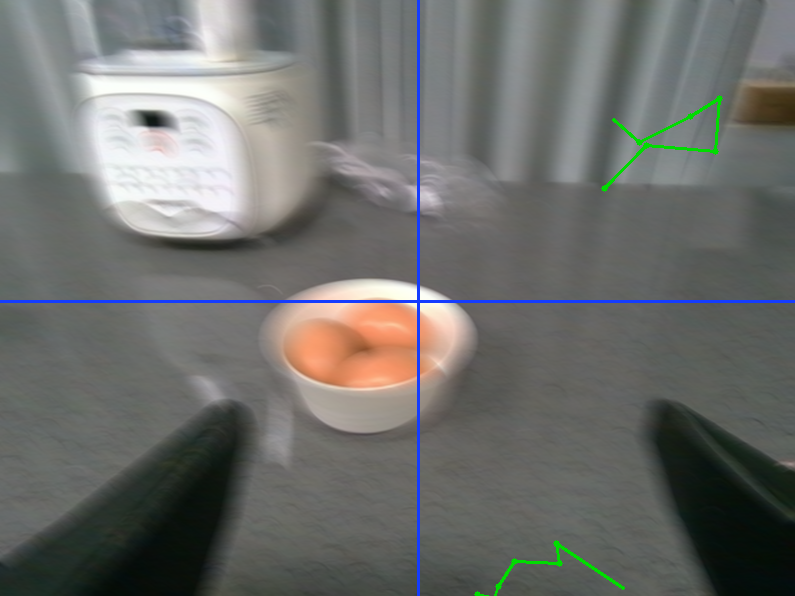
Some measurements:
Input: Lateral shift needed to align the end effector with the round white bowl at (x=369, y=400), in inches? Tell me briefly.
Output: Should be 0.9 inches left.
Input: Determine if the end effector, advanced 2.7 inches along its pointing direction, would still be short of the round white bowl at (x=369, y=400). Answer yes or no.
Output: yes
